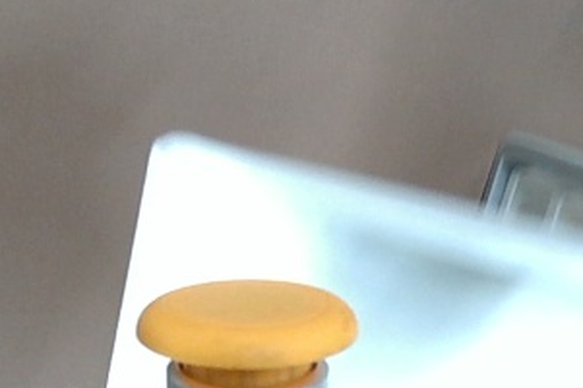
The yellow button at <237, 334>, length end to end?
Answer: approximately 4 centimetres
